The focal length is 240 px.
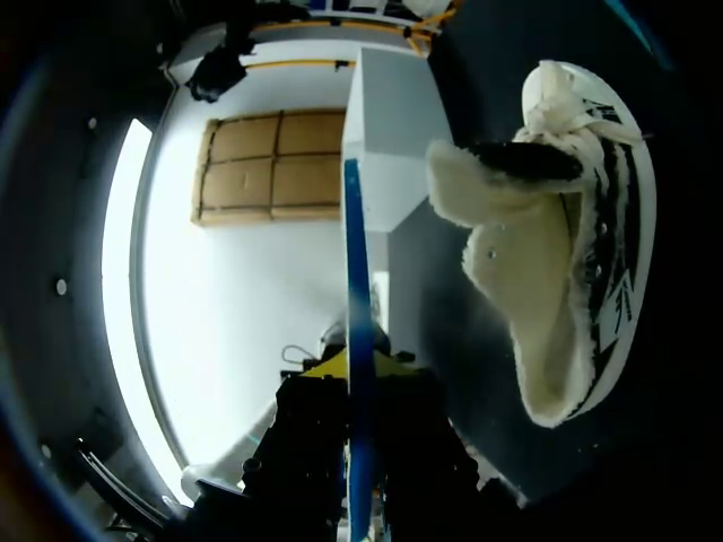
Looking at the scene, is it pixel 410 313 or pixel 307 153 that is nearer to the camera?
pixel 410 313

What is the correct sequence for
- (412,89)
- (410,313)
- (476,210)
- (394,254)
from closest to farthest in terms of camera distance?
1. (476,210)
2. (412,89)
3. (410,313)
4. (394,254)

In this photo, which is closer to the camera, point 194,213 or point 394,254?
point 394,254

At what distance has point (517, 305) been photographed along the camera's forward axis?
0.13 meters

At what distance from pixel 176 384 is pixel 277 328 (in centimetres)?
106.3

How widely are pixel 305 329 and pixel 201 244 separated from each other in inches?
36.48

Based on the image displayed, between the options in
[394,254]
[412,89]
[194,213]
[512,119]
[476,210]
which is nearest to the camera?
[476,210]

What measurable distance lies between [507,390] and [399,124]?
1.218ft

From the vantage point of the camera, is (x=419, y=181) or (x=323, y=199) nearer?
(x=419, y=181)

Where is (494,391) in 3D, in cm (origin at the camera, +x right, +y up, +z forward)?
(15.7, -14.7, 22.5)

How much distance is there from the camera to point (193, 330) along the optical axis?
1345 mm

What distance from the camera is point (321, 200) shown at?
1382 mm

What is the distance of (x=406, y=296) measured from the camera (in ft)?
1.85

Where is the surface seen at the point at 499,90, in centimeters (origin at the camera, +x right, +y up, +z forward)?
(16.2, 20.8, 18.8)

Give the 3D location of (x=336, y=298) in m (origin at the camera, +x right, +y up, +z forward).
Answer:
(-0.163, -0.195, 1.490)

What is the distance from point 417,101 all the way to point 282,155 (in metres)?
1.28

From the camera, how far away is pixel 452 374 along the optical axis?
0.33 metres

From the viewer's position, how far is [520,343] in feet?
0.44

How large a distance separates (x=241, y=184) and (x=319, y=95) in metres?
0.87

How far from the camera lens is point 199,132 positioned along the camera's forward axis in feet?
4.50

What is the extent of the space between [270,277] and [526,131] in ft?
4.94

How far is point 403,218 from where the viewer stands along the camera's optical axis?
561mm

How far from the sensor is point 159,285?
4.324ft
